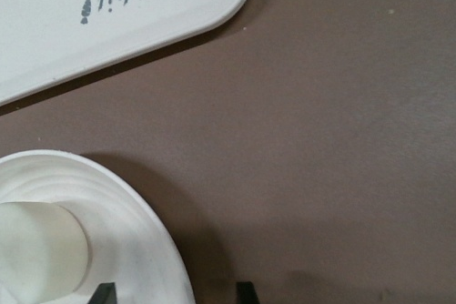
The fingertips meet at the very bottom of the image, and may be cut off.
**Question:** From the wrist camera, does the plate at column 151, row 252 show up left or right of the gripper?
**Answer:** left

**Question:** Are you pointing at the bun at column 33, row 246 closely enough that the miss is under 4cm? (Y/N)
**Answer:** N

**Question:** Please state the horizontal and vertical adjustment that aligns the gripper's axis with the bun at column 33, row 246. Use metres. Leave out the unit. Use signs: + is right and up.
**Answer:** -0.070, 0.022

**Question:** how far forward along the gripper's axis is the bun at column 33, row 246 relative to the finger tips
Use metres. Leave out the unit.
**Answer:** 0.012

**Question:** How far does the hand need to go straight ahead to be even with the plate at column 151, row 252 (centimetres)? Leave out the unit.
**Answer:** 2.6

